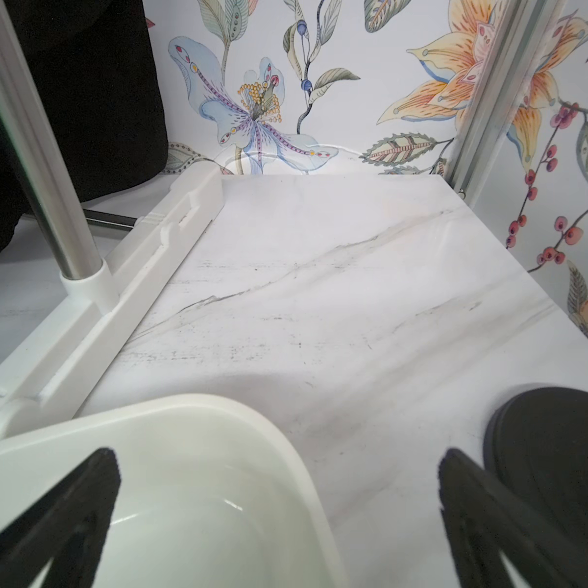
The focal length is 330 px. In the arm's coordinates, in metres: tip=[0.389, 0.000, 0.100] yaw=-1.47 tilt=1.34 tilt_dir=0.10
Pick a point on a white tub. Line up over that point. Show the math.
White tub: at (173, 408)
Going straight down, the gripper lands at: (272, 548)
Gap right in the image ≈ -0.042 m
Gap up in the image ≈ 0.031 m
Image right, in the arm's axes = (cos(yaw), sin(yaw)) = (cos(-1.47), sin(-1.47)) = (0.101, -0.995)
Image up, in the arm's axes = (-sin(yaw), cos(yaw)) = (0.995, 0.101)
Move = gap right × image right + gap up × image up = -0.042 × (0.101, -0.995) + 0.031 × (0.995, 0.101) = (0.027, 0.045) m
New position = tip + move = (0.389, 0.000) + (0.027, 0.045) = (0.416, 0.045) m
Distance to move = √(0.027² + 0.045²) = 0.052 m
Lined up to begin with (within 0.02 m)? 0.052 ≥ 0.02, so no
